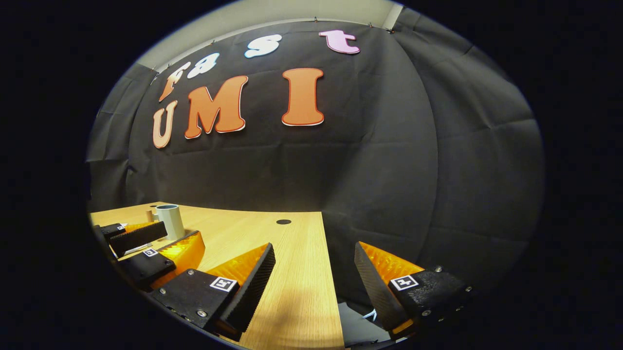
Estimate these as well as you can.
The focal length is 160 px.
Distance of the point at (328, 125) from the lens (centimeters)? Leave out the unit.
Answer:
56.5
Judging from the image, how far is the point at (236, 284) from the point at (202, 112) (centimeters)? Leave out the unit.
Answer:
80.1
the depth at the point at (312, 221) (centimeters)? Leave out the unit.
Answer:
54.1
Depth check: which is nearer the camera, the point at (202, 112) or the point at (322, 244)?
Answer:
point at (322, 244)
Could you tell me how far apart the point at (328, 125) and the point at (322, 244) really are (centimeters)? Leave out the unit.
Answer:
46.8
